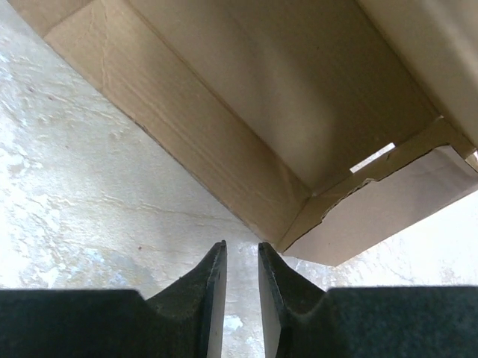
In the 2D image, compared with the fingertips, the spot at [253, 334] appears lower.
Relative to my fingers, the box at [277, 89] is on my right.
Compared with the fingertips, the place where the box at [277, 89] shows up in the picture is higher.
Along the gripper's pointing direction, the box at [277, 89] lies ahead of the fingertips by 82 millimeters.
